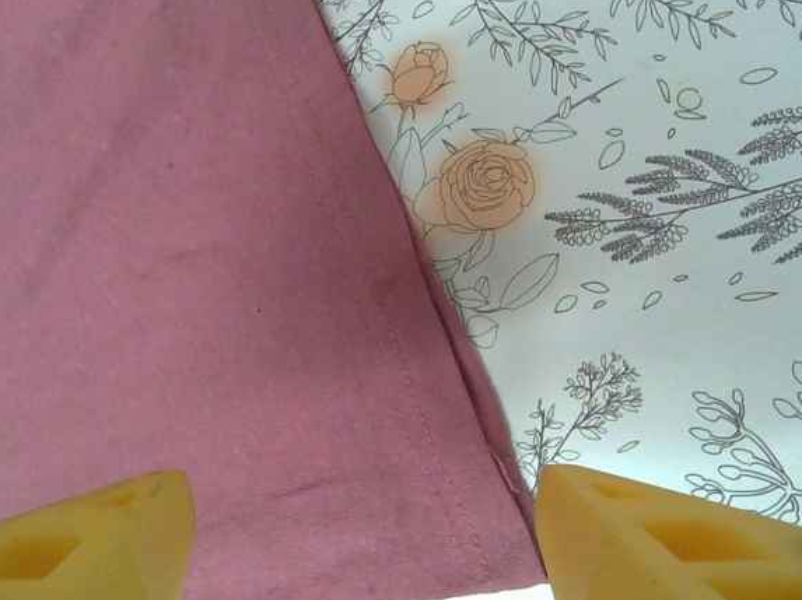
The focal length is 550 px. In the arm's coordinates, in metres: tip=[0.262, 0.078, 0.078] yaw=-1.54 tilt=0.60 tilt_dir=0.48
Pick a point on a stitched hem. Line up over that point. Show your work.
Stitched hem: pixel (417, 368)
Where the gripper would land: (428, 431)
Error right in the image ≈ -0.002 m
Error up in the image ≈ 0.018 m
Image right, in the arm's axes = (cos(yaw), sin(yaw)) = (cos(-1.54), sin(-1.54)) = (0.031, -1.000)
Image up, in the arm's axes = (-sin(yaw), cos(yaw)) = (1.000, 0.031)
Move = error right * image right + error up * image up = -0.002 * (0.031, -1.000) + 0.018 * (1.000, 0.031) = (0.018, 0.003) m
New position = tip + move = (0.262, 0.078) + (0.018, 0.003) = (0.280, 0.081) m
Length of the move = sqrt(0.018^2 + 0.003^2) = 0.018 m
Lined up before moving (within 0.02 m)? 0.018 < 0.02, so yes
